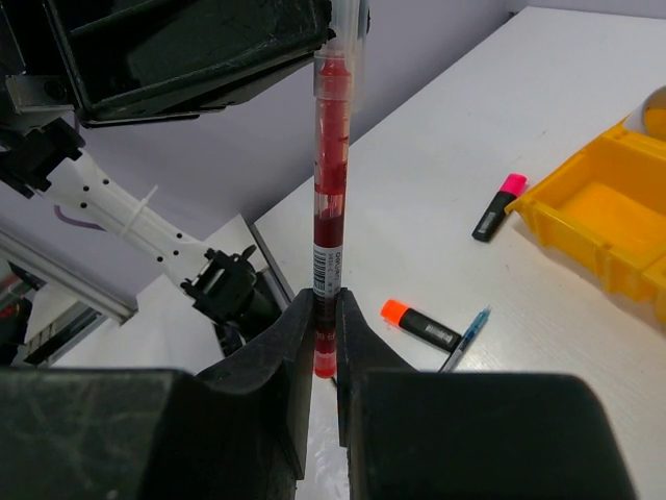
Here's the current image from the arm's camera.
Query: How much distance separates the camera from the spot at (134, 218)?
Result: 471 mm.
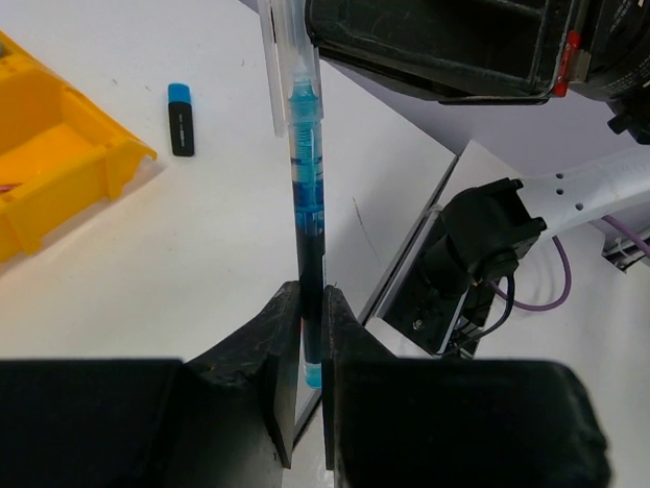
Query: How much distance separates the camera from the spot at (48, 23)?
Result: 509 mm.
